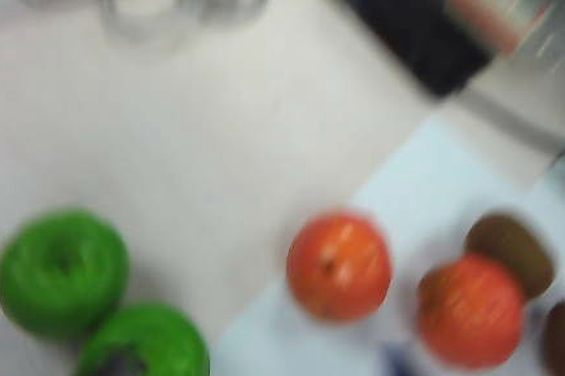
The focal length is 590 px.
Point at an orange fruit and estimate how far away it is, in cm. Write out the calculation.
Location: (338, 263)
Opposite edges: (339, 211), (339, 322)
Size in pixels = 322 - 211 = 111 px
Actual size ≈ 7.2 cm
Distance from the camera = focal length × actual size / size in pixels = 590 × 7.2 / 111 = 38.3 cm
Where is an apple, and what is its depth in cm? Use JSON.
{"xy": [149, 363], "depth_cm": 33.1}
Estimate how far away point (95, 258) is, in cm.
35.5
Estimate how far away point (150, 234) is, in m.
0.43
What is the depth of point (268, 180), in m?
0.47
